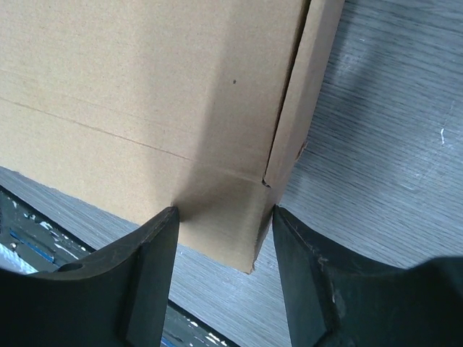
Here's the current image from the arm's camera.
**Question:** Depth reading at the cardboard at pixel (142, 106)? A rough figure will do.
**Answer:** 13cm

**Question:** Is the cardboard left or right of the robot hand?
**Answer:** left

